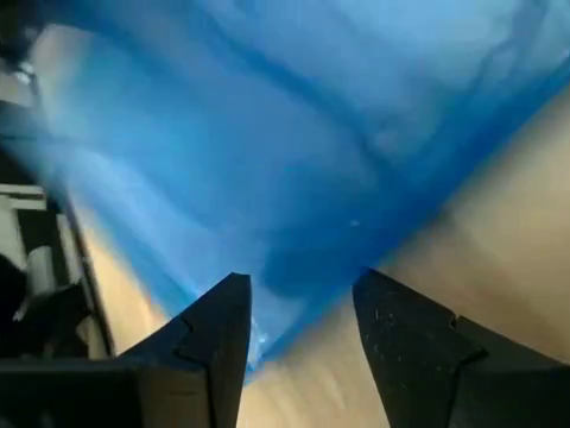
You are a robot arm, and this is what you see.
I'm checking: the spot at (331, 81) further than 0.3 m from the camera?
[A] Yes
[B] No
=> [B] No
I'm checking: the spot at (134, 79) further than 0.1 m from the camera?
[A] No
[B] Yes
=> [B] Yes
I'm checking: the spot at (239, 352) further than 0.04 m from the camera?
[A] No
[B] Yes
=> [B] Yes
